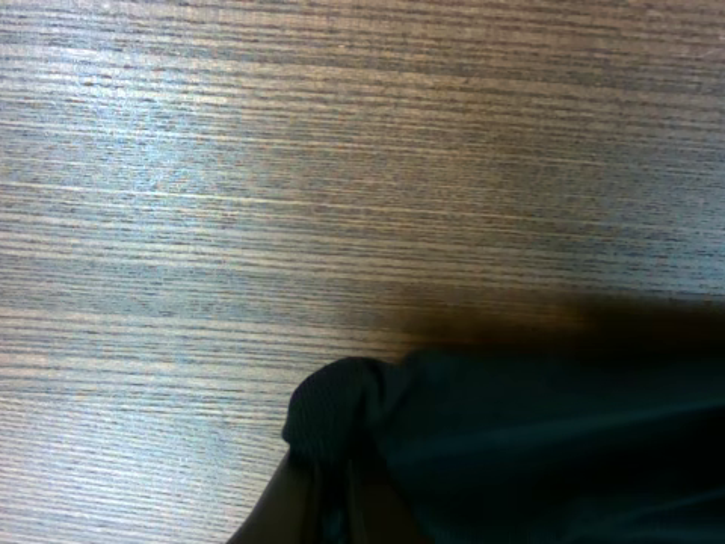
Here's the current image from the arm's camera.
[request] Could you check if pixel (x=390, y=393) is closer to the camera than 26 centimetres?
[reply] yes
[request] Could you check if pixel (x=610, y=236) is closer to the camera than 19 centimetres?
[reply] yes
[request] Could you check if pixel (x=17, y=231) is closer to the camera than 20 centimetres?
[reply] yes
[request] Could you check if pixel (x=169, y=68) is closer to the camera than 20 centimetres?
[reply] yes
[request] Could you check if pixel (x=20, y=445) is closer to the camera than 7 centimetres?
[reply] no
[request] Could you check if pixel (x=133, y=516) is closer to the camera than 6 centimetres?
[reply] no
